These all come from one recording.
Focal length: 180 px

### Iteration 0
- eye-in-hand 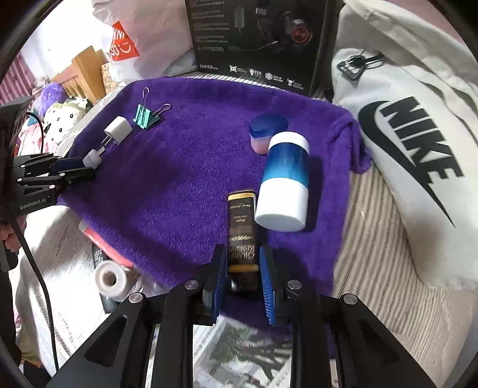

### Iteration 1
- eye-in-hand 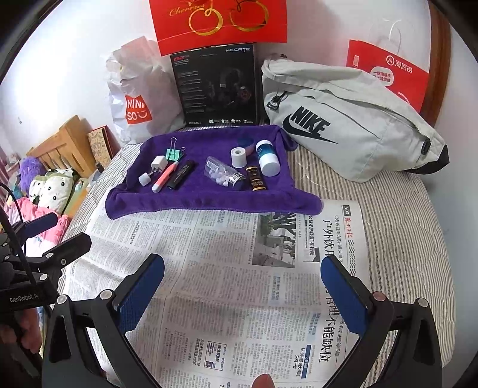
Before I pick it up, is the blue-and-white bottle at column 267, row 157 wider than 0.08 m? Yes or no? no
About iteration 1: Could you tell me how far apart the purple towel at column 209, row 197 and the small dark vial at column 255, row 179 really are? 0.090 m
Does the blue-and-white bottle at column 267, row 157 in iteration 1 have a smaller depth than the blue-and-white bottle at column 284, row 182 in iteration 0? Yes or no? no
